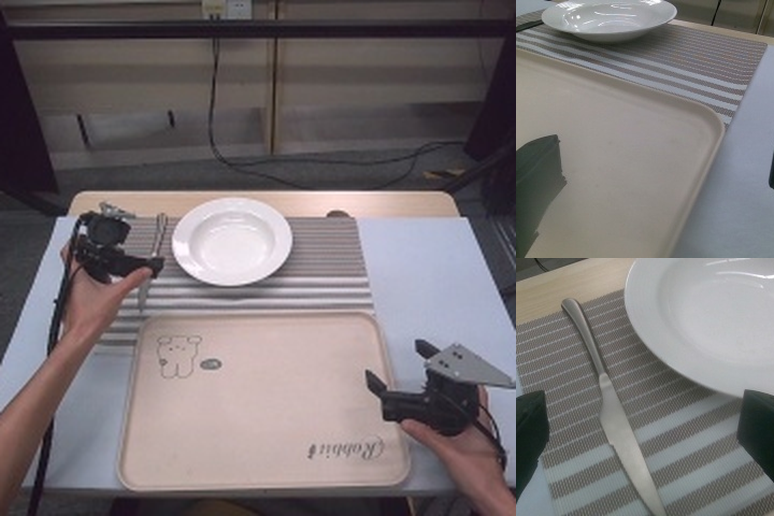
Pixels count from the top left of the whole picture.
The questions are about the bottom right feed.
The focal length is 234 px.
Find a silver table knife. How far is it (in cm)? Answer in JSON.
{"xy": [618, 424], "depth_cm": 18.5}
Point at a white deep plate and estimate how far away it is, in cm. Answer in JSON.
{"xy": [742, 317], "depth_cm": 22.1}
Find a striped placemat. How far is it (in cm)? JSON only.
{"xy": [570, 391], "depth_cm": 20.2}
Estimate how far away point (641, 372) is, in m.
0.207
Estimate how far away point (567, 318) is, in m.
0.241
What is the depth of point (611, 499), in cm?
16.1
